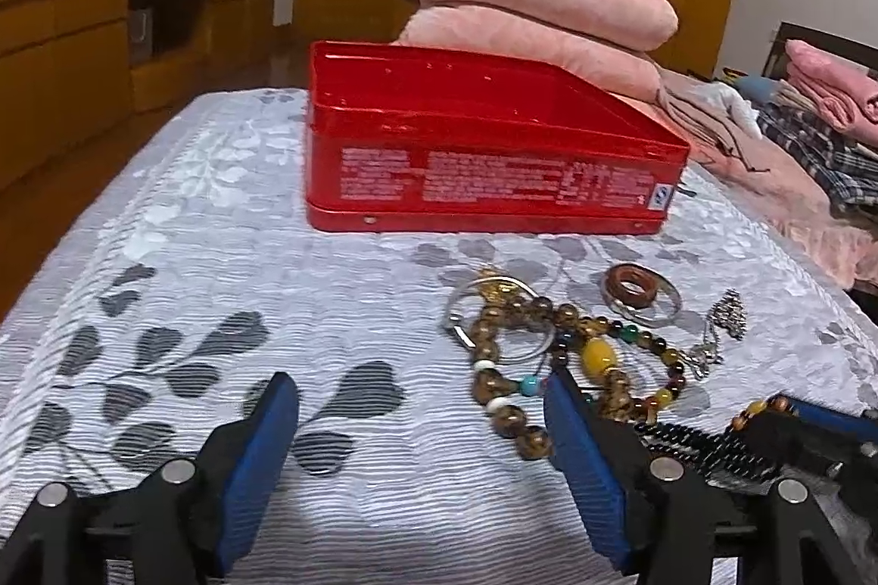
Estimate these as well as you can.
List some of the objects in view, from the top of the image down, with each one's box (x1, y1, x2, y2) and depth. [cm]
- pink rolled blanket: [397, 5, 660, 102]; 95.9 cm
- red box: [305, 42, 690, 234]; 22.5 cm
- brown ring: [604, 264, 658, 309]; 24.3 cm
- silver bangle: [601, 265, 683, 328]; 21.6 cm
- brown beaded bracelet: [468, 285, 686, 460]; 16.1 cm
- silver chain: [683, 289, 747, 379]; 22.1 cm
- black braided cord: [633, 421, 779, 483]; 12.7 cm

